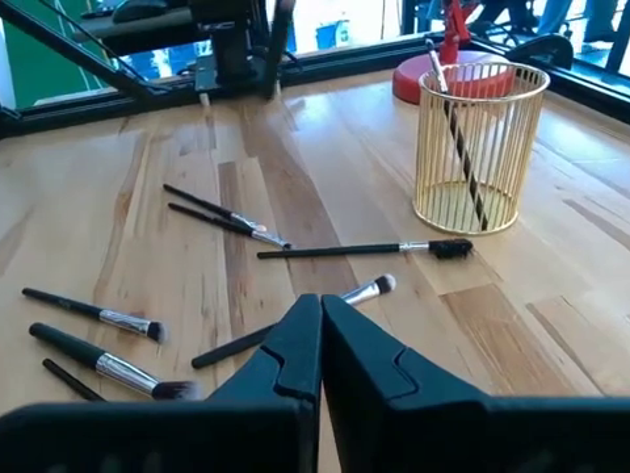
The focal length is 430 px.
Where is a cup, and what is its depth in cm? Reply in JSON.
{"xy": [481, 145], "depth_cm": 27.7}
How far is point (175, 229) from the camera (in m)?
0.361
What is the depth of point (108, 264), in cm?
33.3
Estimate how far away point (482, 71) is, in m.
0.313
